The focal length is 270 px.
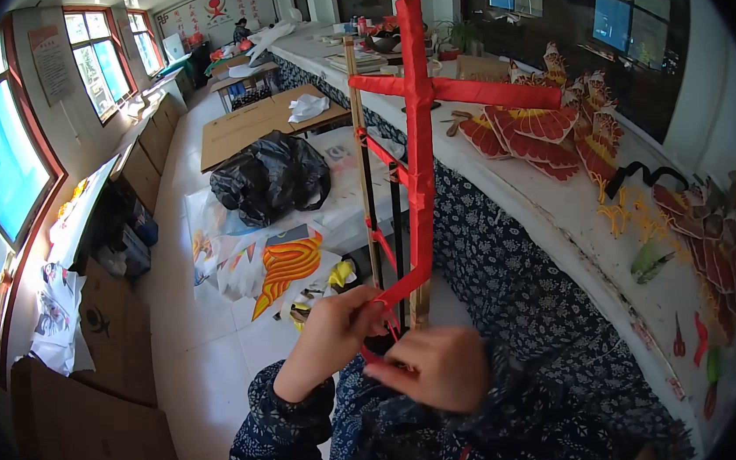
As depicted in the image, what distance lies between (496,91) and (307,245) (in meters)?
0.779

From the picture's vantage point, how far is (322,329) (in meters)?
0.254

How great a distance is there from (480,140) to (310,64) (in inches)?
57.96

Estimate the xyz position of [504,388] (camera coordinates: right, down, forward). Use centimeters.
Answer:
(12.3, 14.3, 19.2)

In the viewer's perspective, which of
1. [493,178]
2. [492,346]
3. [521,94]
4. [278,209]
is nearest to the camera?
[521,94]

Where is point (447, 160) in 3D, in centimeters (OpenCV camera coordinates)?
(25.4, -22.2, 81.9)

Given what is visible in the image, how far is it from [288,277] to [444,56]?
1.534 meters

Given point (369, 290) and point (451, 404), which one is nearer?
point (451, 404)

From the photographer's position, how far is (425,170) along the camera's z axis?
0.798 ft

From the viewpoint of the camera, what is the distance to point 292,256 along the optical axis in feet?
2.860

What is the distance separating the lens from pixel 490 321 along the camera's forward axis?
0.928 meters

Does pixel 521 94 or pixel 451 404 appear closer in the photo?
pixel 521 94

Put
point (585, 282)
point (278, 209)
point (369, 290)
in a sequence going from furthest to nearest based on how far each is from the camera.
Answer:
point (278, 209) → point (585, 282) → point (369, 290)

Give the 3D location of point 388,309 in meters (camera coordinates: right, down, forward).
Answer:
(0.025, 0.095, 0.316)

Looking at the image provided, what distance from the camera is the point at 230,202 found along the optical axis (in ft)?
2.893

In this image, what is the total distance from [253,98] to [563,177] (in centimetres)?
256.7

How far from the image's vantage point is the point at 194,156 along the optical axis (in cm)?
351.3

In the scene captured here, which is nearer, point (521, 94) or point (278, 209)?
point (521, 94)

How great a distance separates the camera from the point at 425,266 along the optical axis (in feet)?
1.017

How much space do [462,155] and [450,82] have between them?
2.009ft

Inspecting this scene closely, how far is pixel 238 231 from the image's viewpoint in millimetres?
868

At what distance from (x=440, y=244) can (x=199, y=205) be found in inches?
41.74

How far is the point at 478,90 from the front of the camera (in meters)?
0.183
